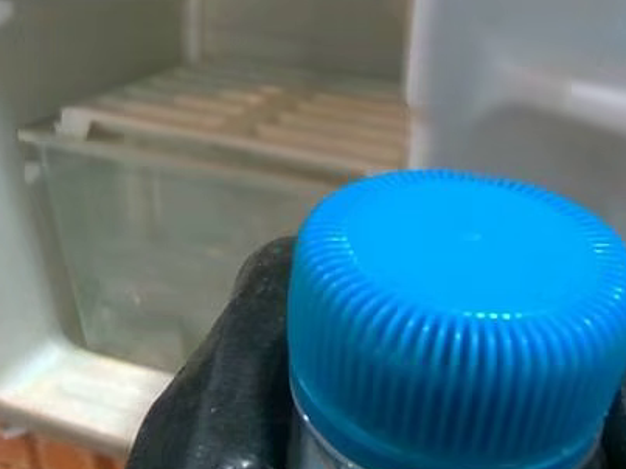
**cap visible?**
Yes

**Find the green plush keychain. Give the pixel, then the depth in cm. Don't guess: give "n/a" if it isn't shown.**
n/a

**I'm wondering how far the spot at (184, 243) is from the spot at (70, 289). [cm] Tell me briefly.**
Around 15.0 cm, point to point.

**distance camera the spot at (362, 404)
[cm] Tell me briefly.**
Approximately 5.6 cm.

